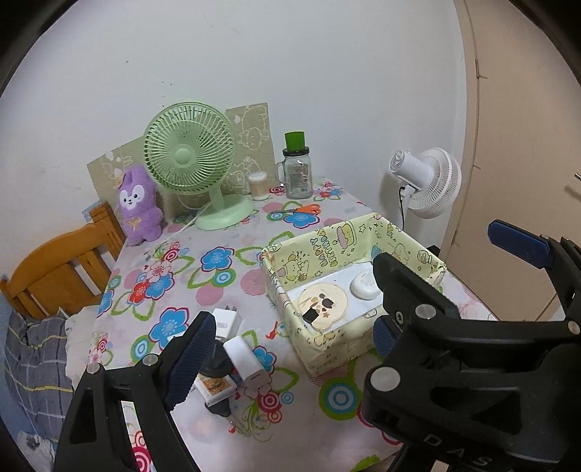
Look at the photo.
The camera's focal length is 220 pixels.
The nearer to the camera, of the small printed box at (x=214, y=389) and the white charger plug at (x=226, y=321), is the small printed box.
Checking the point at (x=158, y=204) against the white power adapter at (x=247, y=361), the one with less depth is the white power adapter at (x=247, y=361).
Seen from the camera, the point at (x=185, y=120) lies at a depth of 13.5 inches.
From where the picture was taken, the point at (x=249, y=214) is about 22.9 inches away.
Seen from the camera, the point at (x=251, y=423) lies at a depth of 8.0 inches.
